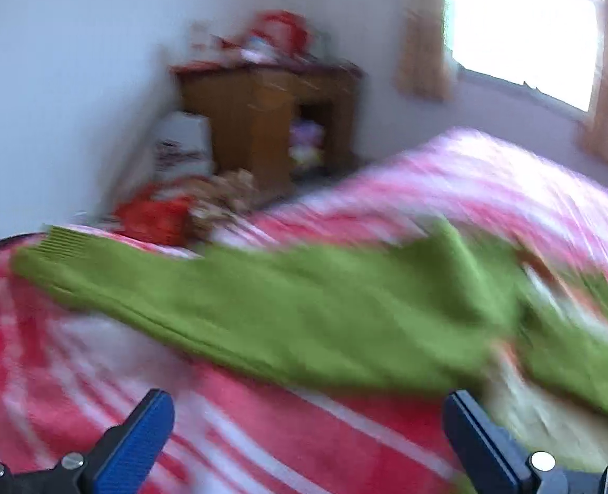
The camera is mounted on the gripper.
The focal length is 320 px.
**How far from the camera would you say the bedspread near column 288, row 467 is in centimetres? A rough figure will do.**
12 cm

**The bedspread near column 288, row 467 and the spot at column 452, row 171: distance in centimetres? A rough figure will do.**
56 cm

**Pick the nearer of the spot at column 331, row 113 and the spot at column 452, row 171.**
The spot at column 452, row 171

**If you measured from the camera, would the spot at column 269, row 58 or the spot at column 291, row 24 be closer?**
The spot at column 269, row 58

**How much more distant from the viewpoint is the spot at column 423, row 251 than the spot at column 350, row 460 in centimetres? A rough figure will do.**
11 cm

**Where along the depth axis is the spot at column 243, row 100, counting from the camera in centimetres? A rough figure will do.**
135 cm

